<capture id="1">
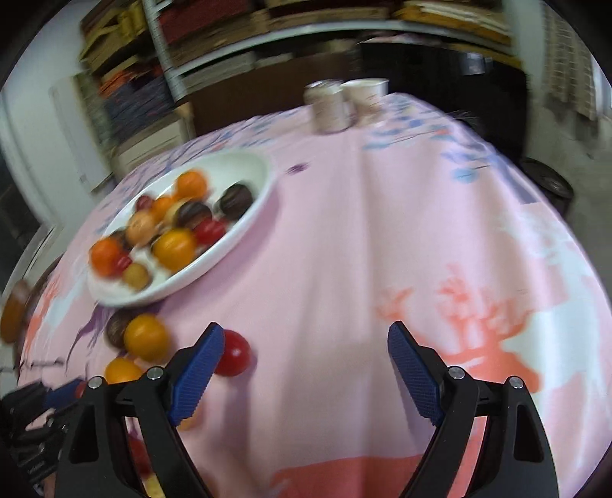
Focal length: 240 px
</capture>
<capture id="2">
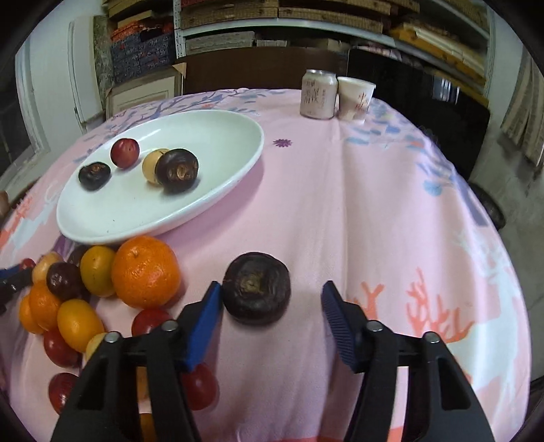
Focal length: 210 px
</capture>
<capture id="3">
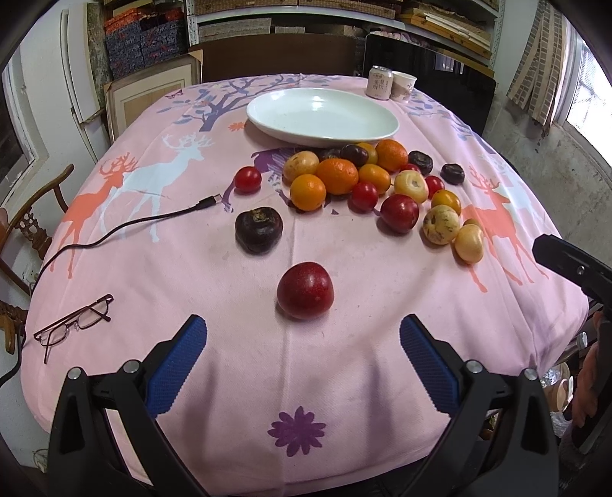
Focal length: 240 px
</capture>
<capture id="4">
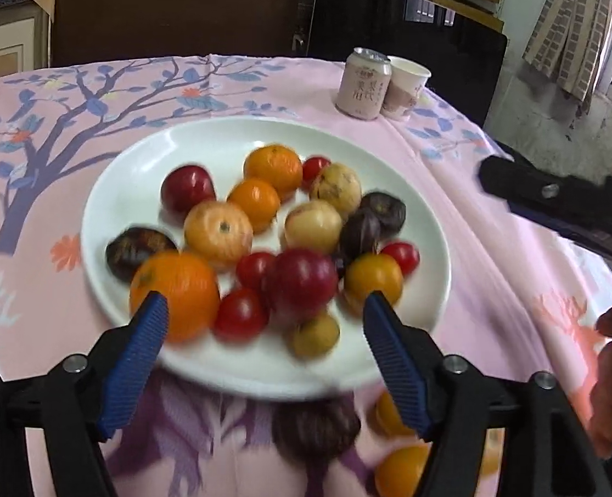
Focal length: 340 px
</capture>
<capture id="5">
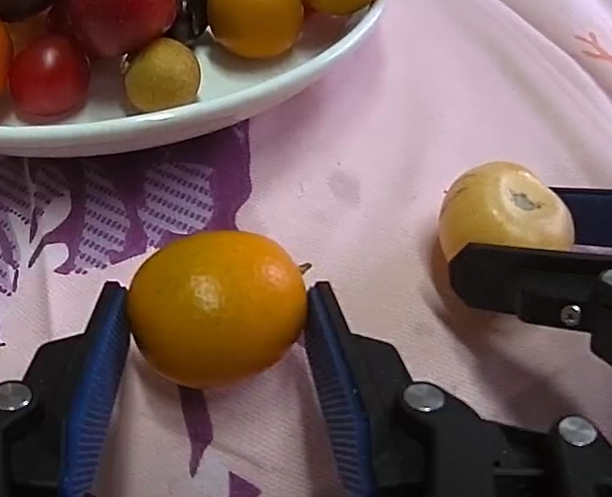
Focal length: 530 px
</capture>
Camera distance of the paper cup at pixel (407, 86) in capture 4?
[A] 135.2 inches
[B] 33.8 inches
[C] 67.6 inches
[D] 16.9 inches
[D] 16.9 inches
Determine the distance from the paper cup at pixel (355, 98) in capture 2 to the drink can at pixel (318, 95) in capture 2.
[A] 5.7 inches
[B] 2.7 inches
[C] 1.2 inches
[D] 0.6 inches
[B] 2.7 inches
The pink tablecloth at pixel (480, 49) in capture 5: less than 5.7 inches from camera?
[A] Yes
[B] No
[B] No
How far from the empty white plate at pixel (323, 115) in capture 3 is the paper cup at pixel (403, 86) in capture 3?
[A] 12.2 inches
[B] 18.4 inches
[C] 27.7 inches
[A] 12.2 inches
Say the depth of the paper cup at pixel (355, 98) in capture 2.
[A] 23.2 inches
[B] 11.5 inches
[B] 11.5 inches
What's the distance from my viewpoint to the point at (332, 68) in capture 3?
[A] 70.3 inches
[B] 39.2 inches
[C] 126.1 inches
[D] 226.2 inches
[B] 39.2 inches
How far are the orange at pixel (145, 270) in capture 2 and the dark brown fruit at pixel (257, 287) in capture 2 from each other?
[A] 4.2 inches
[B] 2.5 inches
[B] 2.5 inches
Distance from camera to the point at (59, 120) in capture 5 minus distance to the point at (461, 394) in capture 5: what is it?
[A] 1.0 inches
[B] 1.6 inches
[A] 1.0 inches
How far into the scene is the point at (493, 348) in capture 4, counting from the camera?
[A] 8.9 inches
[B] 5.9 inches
[A] 8.9 inches
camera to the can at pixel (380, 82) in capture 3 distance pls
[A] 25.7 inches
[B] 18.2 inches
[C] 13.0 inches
[B] 18.2 inches
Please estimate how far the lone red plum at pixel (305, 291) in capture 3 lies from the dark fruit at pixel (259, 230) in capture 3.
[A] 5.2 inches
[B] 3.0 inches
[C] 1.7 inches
[B] 3.0 inches
